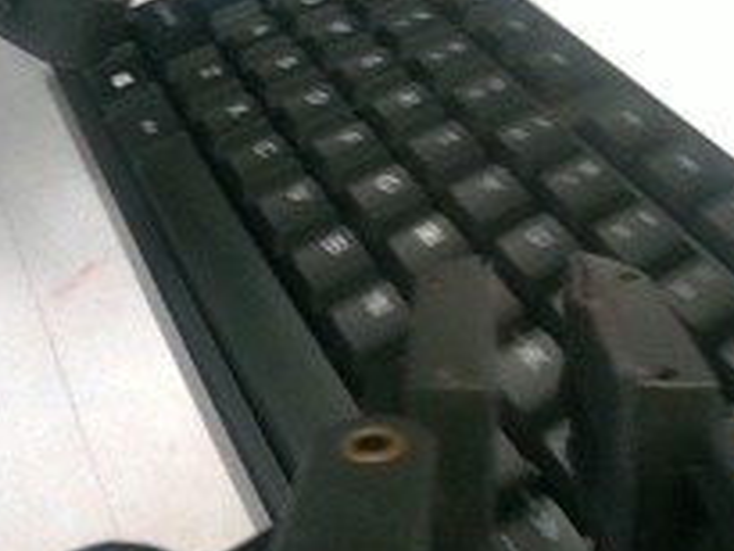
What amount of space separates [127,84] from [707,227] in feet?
0.511

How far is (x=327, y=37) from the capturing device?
0.219 m

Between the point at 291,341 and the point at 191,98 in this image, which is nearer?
the point at 291,341

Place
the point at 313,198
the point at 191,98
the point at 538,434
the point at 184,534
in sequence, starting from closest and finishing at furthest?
the point at 538,434 → the point at 184,534 → the point at 313,198 → the point at 191,98

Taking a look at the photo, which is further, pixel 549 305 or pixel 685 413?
pixel 549 305

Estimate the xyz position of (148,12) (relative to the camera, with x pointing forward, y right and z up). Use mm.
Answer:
(240, -64, 78)

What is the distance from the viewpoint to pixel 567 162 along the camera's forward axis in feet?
0.579

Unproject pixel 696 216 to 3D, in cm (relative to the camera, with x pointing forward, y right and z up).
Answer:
(16.2, 7.2, 1.3)

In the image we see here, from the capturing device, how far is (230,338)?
0.164 m

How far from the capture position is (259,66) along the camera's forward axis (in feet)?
0.705

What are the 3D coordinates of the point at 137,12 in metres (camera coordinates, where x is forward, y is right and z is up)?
(0.241, -0.067, 0.078)

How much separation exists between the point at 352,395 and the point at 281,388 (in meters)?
0.014

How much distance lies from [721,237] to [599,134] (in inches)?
1.60

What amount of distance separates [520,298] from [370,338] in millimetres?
32

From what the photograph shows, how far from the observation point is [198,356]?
167mm

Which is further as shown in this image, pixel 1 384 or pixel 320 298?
pixel 1 384

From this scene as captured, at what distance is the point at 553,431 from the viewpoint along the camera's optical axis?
0.136 meters

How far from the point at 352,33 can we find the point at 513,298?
0.330 feet

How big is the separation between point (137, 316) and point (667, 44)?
172 millimetres

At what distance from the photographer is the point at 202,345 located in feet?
0.552

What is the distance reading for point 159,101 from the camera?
213mm

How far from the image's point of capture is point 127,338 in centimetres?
18.9

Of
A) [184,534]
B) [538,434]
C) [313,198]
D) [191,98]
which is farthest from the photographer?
[191,98]
